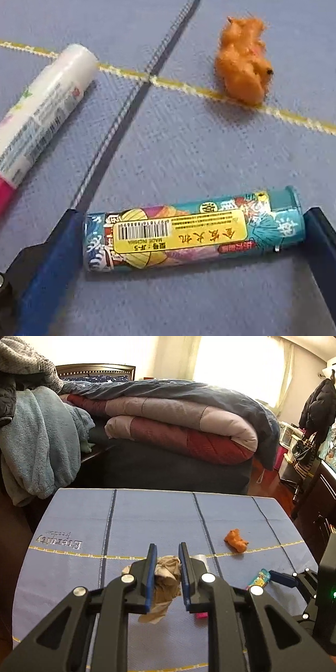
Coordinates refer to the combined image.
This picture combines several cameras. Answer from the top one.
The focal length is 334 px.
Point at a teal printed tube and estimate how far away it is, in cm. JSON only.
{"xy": [194, 235], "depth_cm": 10.7}
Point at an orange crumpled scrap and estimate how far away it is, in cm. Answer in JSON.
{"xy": [244, 61], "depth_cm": 14.0}
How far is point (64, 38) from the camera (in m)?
0.184
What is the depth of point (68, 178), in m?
0.132
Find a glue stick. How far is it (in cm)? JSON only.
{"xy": [31, 126], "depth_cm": 12.4}
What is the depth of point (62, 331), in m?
0.096
